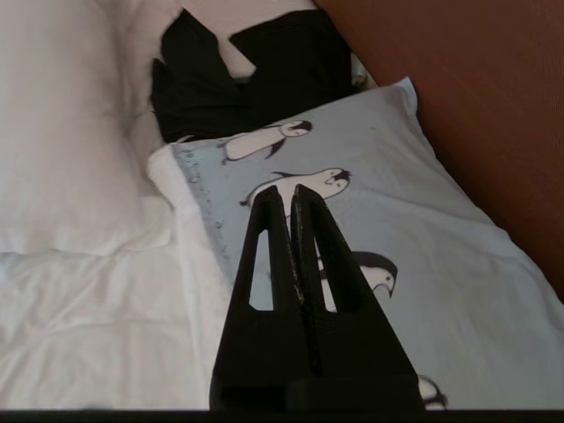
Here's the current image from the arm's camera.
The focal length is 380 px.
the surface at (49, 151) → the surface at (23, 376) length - 33.1 centimeters
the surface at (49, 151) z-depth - 57.6 centimeters
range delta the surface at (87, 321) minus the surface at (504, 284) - 18.3 centimeters
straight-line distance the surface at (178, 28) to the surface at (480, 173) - 73.9 centimeters
